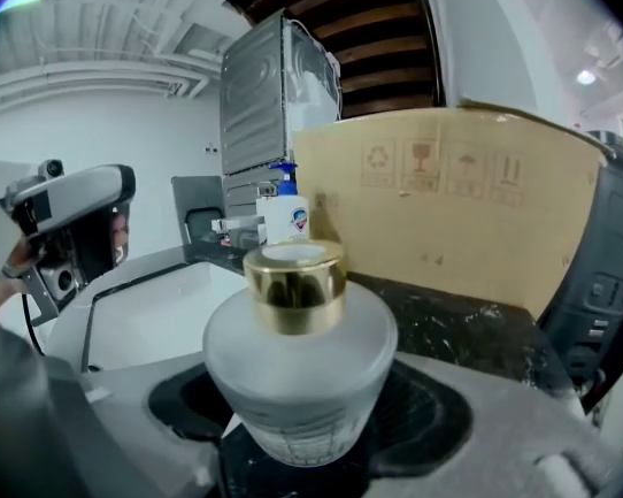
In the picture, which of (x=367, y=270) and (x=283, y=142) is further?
(x=283, y=142)

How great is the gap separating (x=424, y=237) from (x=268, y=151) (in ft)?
2.324

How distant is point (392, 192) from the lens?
0.239 meters

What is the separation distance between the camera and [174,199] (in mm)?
1686

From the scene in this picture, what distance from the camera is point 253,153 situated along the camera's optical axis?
2.423 ft

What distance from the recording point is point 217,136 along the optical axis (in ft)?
6.491

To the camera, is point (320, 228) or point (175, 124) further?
point (175, 124)

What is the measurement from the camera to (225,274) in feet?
1.378

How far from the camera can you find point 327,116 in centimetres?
74.8

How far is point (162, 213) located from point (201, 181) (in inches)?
23.22

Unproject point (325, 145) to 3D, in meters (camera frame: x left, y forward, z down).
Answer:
(-0.025, 0.273, -0.176)

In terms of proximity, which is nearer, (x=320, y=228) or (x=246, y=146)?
(x=320, y=228)

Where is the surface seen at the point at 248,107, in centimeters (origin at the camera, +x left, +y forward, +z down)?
(29.2, 67.7, -67.9)

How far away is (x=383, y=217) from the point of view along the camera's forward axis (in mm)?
262

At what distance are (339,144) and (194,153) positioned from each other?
94.00 inches

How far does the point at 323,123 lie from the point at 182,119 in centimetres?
208.4

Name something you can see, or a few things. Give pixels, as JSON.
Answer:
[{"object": "gold cap", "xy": [295, 285]}]

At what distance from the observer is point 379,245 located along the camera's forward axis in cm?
28.5
